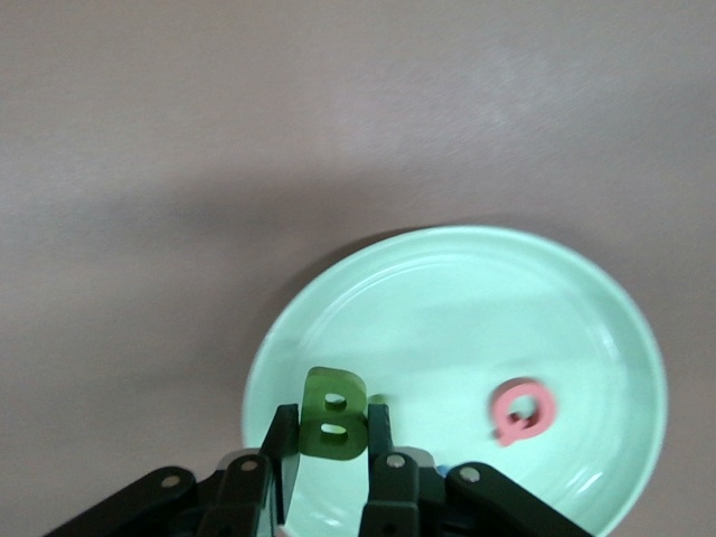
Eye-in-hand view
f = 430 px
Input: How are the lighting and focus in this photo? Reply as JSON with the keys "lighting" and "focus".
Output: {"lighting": "dim and uneven, with soft shadows", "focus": "slightly soft"}
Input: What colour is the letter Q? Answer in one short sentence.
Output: The letter Q is pink.
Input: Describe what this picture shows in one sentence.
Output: A black gripper holds a letter B over a round plate that has a letter Q on it, all on a plain surface.
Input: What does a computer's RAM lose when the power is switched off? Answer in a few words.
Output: The data stored in it.
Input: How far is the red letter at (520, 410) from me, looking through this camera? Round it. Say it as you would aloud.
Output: twenty-two centimetres
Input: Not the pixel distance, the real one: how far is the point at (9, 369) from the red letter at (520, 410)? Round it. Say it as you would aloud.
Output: twenty-seven centimetres
